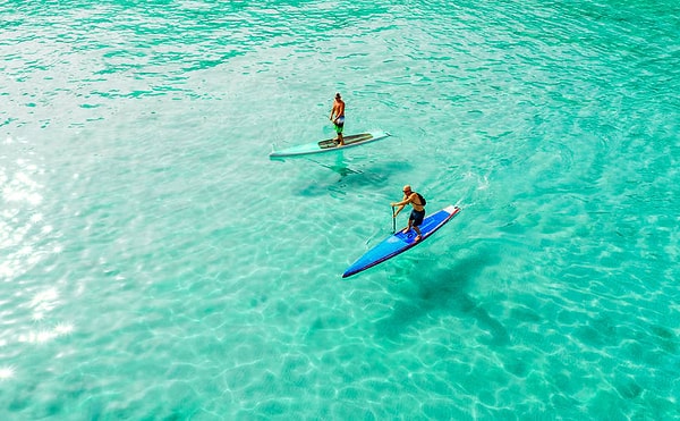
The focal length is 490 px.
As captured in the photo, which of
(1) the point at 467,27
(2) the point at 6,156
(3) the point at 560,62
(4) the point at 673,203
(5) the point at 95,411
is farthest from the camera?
(1) the point at 467,27

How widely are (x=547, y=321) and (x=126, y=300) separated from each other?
11.6 meters

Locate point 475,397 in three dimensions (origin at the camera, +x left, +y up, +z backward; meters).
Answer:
(-3.07, -4.24, -11.05)

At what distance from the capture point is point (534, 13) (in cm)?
3691

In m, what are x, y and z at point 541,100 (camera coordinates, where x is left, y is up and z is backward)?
(-10.12, 5.53, -24.48)

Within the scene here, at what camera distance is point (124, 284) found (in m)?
14.3

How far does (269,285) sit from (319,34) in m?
24.3

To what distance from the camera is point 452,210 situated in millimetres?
16281

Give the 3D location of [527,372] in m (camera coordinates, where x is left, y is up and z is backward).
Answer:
(-4.45, -3.84, -11.55)

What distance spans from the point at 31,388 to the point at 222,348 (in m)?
4.44

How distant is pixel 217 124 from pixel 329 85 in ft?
22.6

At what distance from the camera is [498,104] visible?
24188mm

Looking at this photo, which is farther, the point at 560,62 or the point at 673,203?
the point at 560,62

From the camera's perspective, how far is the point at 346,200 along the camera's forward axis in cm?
1780

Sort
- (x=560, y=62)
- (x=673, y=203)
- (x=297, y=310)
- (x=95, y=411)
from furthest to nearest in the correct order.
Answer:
(x=560, y=62) > (x=673, y=203) > (x=297, y=310) > (x=95, y=411)

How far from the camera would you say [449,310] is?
1322 centimetres

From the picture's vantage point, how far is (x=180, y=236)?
16094 mm

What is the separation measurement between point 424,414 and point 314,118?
1596cm

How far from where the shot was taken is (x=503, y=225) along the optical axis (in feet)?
53.4

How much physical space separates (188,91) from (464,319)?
19672 mm

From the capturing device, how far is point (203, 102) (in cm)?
2494

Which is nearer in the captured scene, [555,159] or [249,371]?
[249,371]
